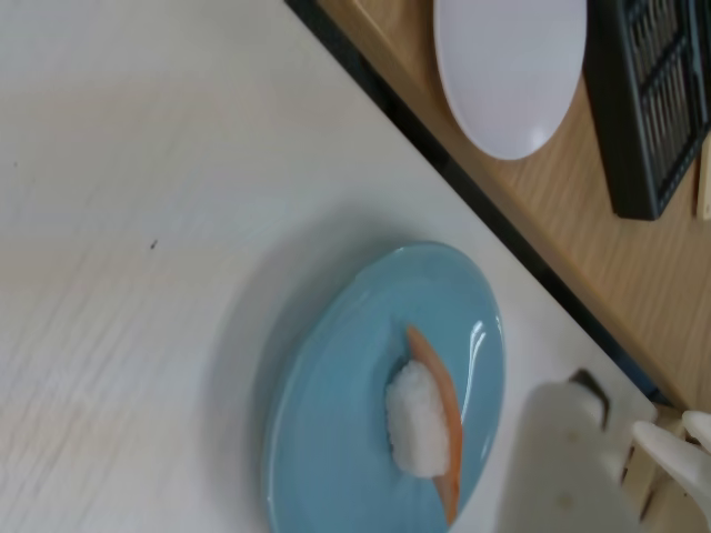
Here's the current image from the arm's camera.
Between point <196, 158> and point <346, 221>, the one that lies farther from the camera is point <346, 221>.
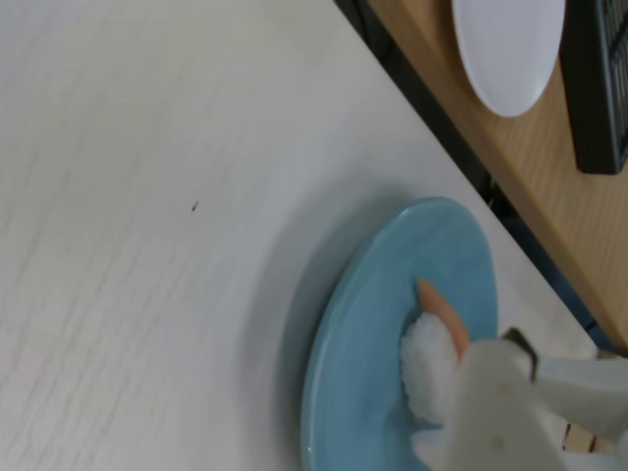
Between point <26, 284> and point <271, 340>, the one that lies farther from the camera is point <271, 340>.
